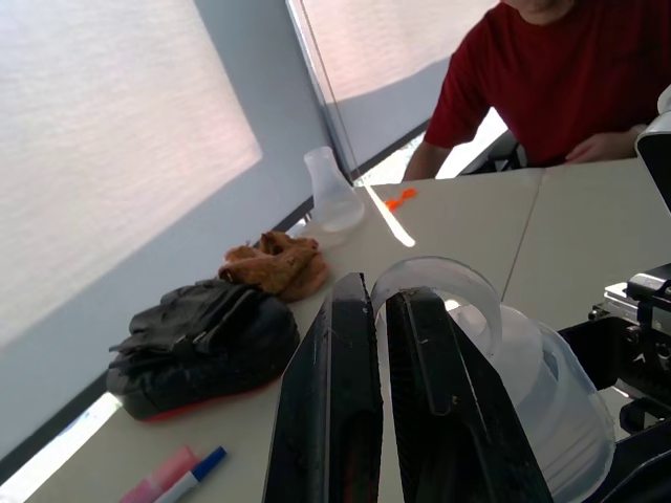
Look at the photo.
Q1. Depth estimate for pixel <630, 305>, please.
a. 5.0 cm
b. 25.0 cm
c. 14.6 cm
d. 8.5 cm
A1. c. 14.6 cm

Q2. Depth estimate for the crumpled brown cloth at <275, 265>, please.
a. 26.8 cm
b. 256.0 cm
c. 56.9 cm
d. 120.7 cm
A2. c. 56.9 cm

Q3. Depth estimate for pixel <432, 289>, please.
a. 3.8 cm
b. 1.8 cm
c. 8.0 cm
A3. c. 8.0 cm

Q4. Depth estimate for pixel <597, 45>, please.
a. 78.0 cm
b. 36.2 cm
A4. a. 78.0 cm

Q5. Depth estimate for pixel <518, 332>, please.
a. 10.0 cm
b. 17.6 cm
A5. a. 10.0 cm

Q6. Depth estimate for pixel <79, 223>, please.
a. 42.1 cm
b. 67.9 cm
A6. b. 67.9 cm

